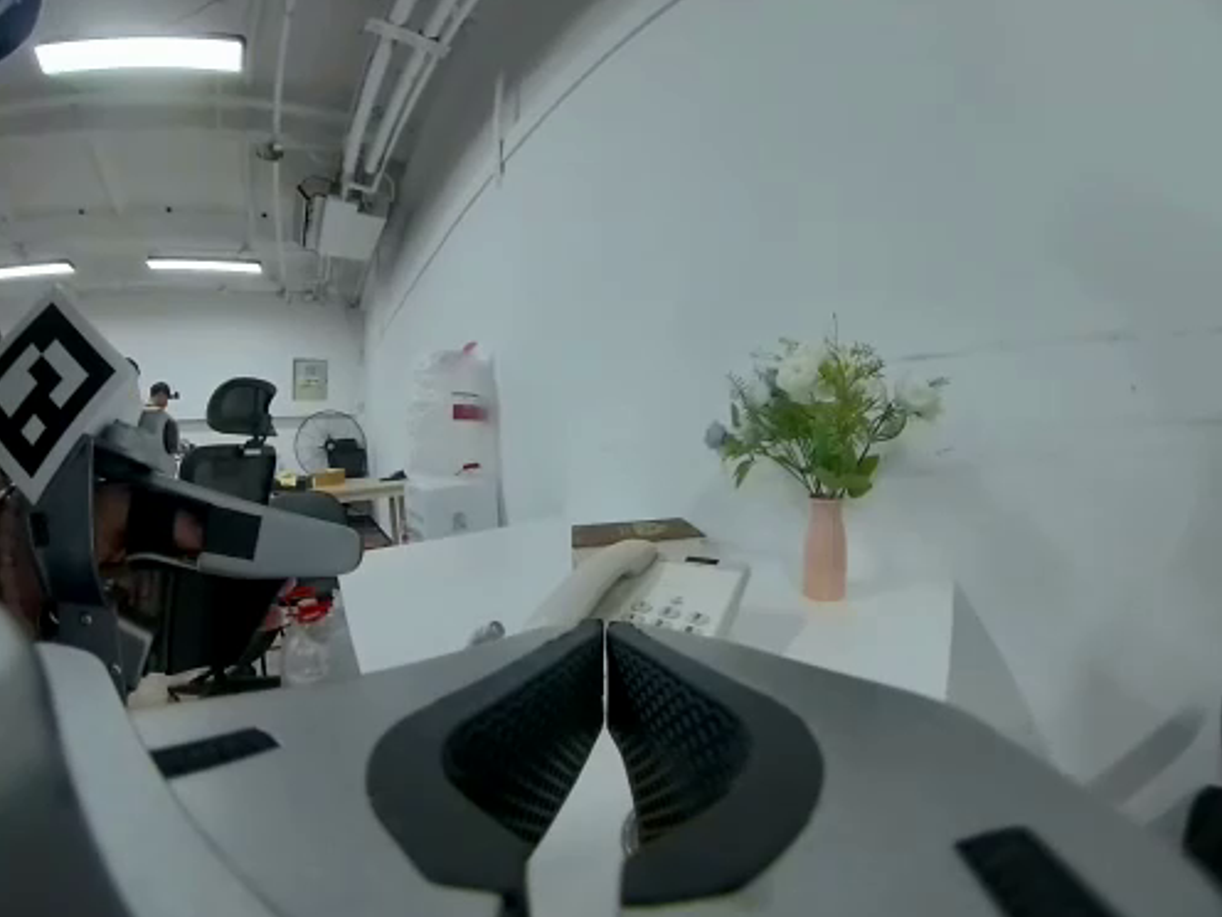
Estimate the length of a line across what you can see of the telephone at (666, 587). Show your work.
Actual span ≈ 17.9 cm
Opposite edges: (562, 582), (742, 592)
Span in the image = √((742 − 562)² + (592 − 582)²) = 180 px
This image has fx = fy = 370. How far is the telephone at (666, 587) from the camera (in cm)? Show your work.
Depth = focal length × actual span ÷ span in the image = 370 × 17.9 ÷ 180 = 36.8 cm
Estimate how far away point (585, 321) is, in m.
0.964
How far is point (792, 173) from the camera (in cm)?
51.6
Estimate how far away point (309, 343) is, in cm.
437.4
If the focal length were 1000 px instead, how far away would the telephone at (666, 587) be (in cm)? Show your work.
Depth = focal length × actual span ÷ span in the image = 1000 × 17.9 ÷ 180 = 99.4 cm
